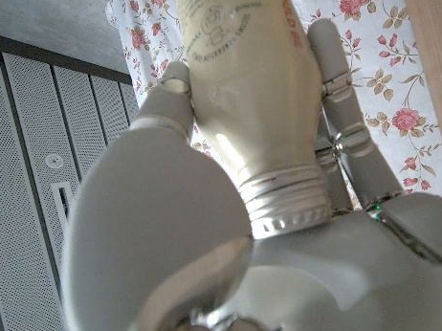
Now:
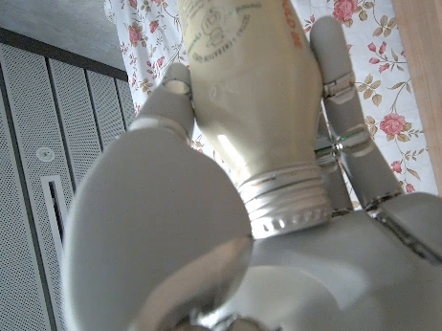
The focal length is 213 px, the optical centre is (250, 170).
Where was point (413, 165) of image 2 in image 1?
[428, 161]
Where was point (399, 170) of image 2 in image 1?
[413, 167]
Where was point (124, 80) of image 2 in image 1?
[129, 84]
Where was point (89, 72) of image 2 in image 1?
[93, 77]
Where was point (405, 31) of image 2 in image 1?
[417, 21]
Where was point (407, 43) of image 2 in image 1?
[419, 34]
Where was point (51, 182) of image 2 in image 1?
[61, 188]
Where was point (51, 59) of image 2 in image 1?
[56, 67]
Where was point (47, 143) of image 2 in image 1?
[55, 150]
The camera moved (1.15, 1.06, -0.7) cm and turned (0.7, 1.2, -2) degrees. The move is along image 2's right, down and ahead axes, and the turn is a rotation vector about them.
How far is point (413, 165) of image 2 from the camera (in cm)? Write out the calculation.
In image 1: (428, 161)
Lens distortion: small
With the camera's turn undone = (428, 161) rotated by (-0.7, -1.2, 2) degrees = (421, 170)
Parallax in x = 421 - 413 = 8 px, too small to triangulate
Depth by eye ≈ 47.7 cm
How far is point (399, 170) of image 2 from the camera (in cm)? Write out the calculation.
In image 1: (413, 167)
Lens distortion: small
With the camera's turn undone = (413, 167) rotated by (-0.7, -1.2, 2) degrees = (406, 175)
Parallax in x = 406 - 399 = 7 px, too small to triangulate
Depth by eye ≈ 48.8 cm
